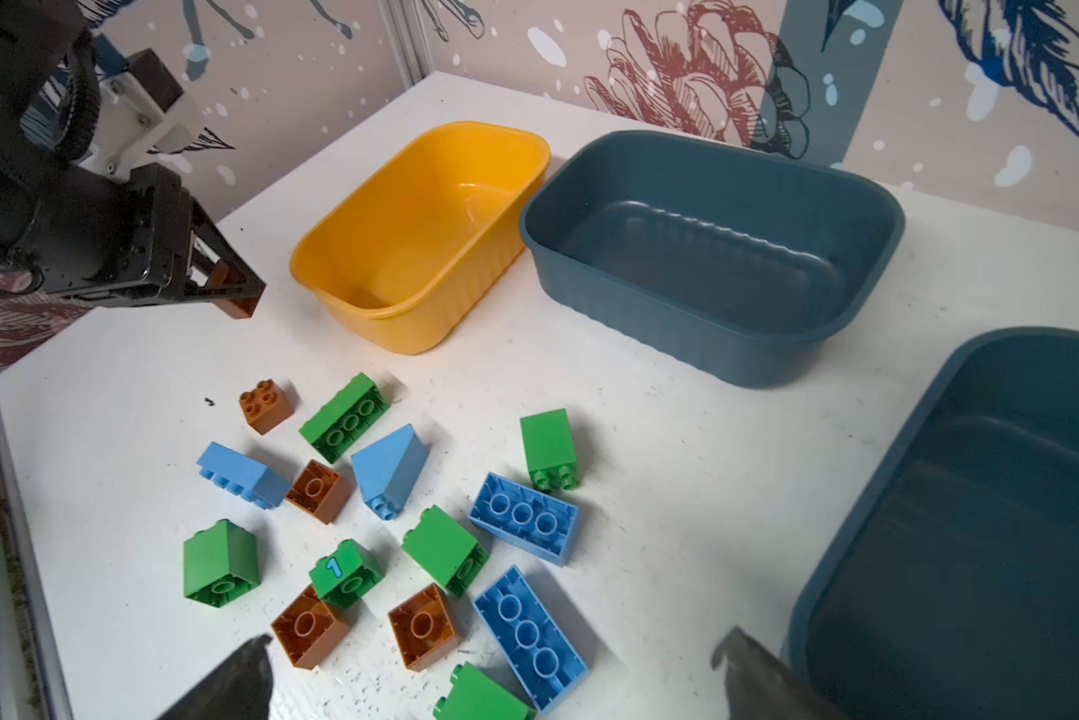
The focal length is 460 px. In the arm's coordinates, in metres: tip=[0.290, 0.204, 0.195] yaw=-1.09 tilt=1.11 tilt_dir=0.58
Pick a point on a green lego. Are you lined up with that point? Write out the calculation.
Green lego: pixel (220, 553)
Going straight down, the gripper lands at: (563, 717)
Offset right in the picture ≈ -0.217 m
Offset up in the picture ≈ 0.086 m
Picture right, in the arm's axes = (cos(yaw), sin(yaw)) = (cos(-1.09), sin(-1.09)) = (0.462, -0.887)
Picture up, in the arm's axes = (-sin(yaw), cos(yaw)) = (0.887, 0.462)
Move = offset right * picture right + offset up * picture up = -0.217 * (0.462, -0.887) + 0.086 * (0.887, 0.462) = (-0.024, 0.232) m
New position = tip + move = (0.290, 0.204) + (-0.024, 0.232) = (0.266, 0.436) m
Distance to move = sqrt((-0.024)^2 + 0.232^2) = 0.233 m
Lined up (within 0.02 m)? 0.233 >= 0.02, so no
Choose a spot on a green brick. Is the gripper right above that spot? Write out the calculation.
Green brick: pixel (441, 545)
Going straight down, the gripper lands at: (563, 717)
Offset right in the picture ≈ -0.063 m
Offset up in the picture ≈ 0.079 m
Picture right, in the arm's axes = (cos(yaw), sin(yaw)) = (cos(-1.09), sin(-1.09)) = (0.462, -0.887)
Picture up, in the arm's axes = (-sin(yaw), cos(yaw)) = (0.887, 0.462)
Move = offset right * picture right + offset up * picture up = -0.063 * (0.462, -0.887) + 0.079 * (0.887, 0.462) = (0.041, 0.092) m
New position = tip + move = (0.290, 0.204) + (0.041, 0.092) = (0.331, 0.296) m
Distance to move = sqrt(0.041^2 + 0.092^2) = 0.101 m
Lined up (within 0.02 m)? 0.101 >= 0.02, so no
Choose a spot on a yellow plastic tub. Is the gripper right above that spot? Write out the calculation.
Yellow plastic tub: pixel (400, 260)
Going straight down, the gripper lands at: (563, 717)
Offset right in the picture ≈ -0.135 m
Offset up in the picture ≈ 0.373 m
Picture right, in the arm's axes = (cos(yaw), sin(yaw)) = (cos(-1.09), sin(-1.09)) = (0.462, -0.887)
Picture up, in the arm's axes = (-sin(yaw), cos(yaw)) = (0.887, 0.462)
Move = offset right * picture right + offset up * picture up = -0.135 * (0.462, -0.887) + 0.373 * (0.887, 0.462) = (0.268, 0.292) m
New position = tip + move = (0.290, 0.204) + (0.268, 0.292) = (0.558, 0.496) m
Distance to move = sqrt(0.268^2 + 0.292^2) = 0.396 m
Lined up (within 0.02 m)? 0.396 >= 0.02, so no
